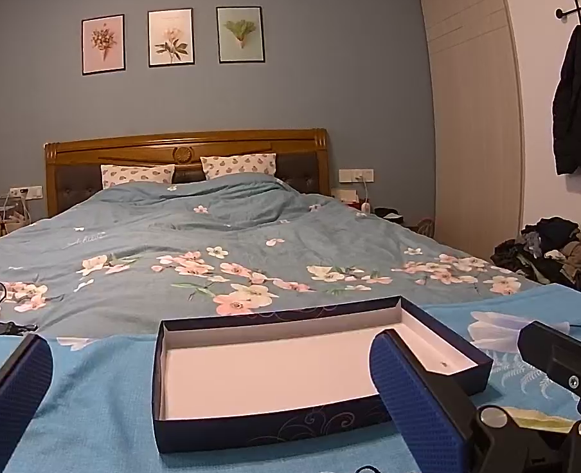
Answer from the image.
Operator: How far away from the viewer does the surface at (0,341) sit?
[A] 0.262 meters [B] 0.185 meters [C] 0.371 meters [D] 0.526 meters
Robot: C
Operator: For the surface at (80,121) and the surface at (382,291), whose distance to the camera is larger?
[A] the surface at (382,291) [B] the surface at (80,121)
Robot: B
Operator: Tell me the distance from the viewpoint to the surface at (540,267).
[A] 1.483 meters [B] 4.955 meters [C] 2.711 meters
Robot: A
